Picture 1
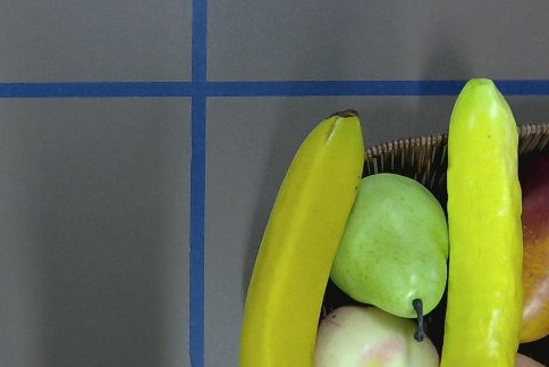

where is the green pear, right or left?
Right
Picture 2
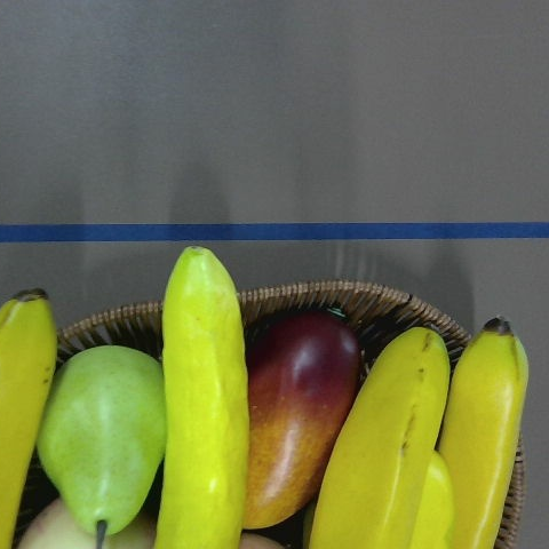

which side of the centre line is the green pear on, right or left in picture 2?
Left
